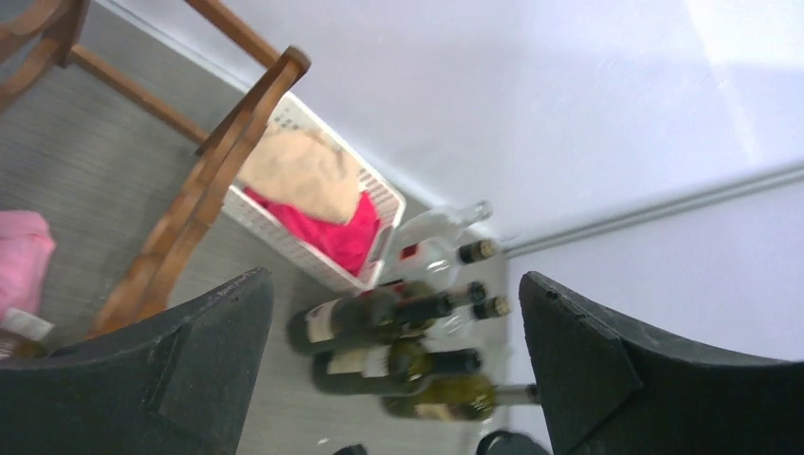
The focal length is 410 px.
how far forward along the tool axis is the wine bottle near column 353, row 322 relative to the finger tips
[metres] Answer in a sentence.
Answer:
The wine bottle near column 353, row 322 lies ahead of the gripper tips, along the gripper axis, by 0.161 metres.
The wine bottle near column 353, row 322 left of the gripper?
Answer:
Yes
